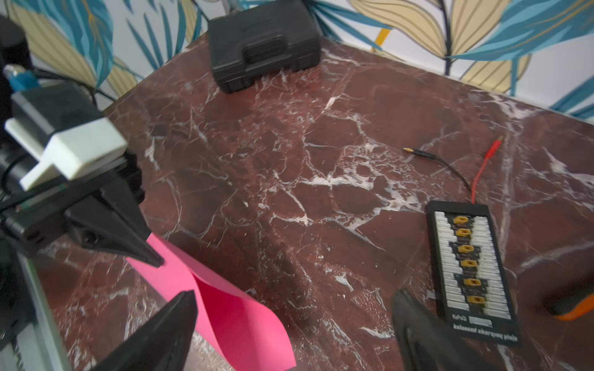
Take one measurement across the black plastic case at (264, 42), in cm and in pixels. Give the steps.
Physical span ≈ 22.4 cm
Edges: (210, 59), (316, 26)
Span in pixels = √((316 − 210)² + (59 − 26)²) = 111 px
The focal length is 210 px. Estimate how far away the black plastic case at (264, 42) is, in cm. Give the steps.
Depth = focal length × physical span ÷ span in pixels = 210 × 22.4 ÷ 111 = 42.4 cm
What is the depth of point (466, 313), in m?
0.223
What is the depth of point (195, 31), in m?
0.664
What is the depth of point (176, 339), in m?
0.082
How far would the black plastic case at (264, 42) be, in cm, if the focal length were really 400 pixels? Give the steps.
Depth = focal length × physical span ÷ span in pixels = 400 × 22.4 ÷ 111 = 80.7 cm
